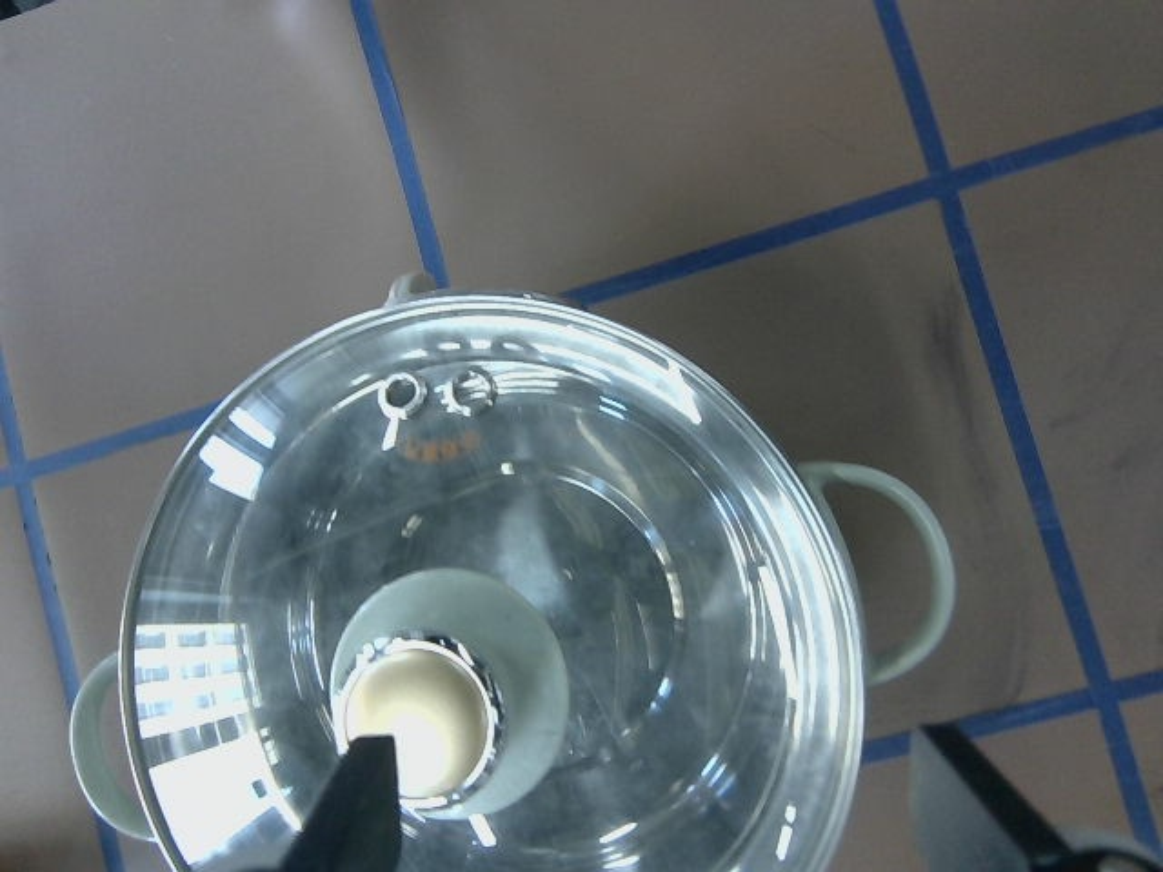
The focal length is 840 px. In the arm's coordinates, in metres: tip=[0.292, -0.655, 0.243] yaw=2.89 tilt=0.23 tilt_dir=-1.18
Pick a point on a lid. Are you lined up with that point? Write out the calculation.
Lid: at (409, 522)
Spot straight below the gripper: (679, 627)
Error right in the picture ~ -0.107 m
Error up in the picture ~ 0.041 m
Picture right, in the arm's axes = (cos(yaw), sin(yaw)) = (cos(2.89), sin(2.89)) = (-0.969, 0.249)
Picture up, in the arm's axes = (-sin(yaw), cos(yaw)) = (-0.249, -0.969)
Move = error right * picture right + error up * picture up = -0.107 * (-0.969, 0.249) + 0.041 * (-0.249, -0.969) = (0.093, -0.066) m
New position = tip + move = (0.292, -0.655) + (0.093, -0.066) = (0.385, -0.721) m
Length of the move = sqrt(0.093**2 + (-0.066)**2) = 0.114 m
Lined up (within 0.02 m)? 0.114 >= 0.02, so no
